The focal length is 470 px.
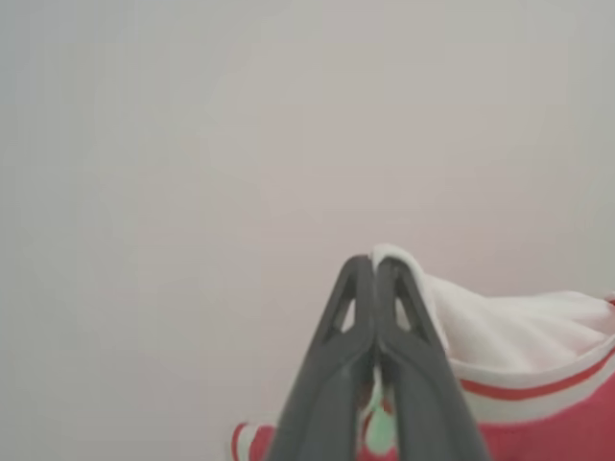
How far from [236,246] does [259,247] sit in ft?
0.050

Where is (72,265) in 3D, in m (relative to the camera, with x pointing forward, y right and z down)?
(0.313, -0.141, 0.020)

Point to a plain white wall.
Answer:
(153, 100)

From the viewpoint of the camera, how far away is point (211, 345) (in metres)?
0.345

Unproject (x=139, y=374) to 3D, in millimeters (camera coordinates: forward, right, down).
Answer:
(337, -108, 93)

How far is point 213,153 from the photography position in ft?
1.027

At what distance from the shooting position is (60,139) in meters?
0.297

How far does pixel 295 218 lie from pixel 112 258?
0.116m

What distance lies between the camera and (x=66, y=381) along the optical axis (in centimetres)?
33.0

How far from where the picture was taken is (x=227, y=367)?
0.353 m

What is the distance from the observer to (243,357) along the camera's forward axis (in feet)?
1.162

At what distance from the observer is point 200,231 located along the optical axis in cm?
32.3

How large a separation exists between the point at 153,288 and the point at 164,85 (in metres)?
0.128

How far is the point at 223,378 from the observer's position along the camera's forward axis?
1.163 ft

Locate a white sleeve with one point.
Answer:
(517,330)

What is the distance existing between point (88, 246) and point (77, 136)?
0.220 feet

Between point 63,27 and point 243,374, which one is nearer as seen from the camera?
point 63,27
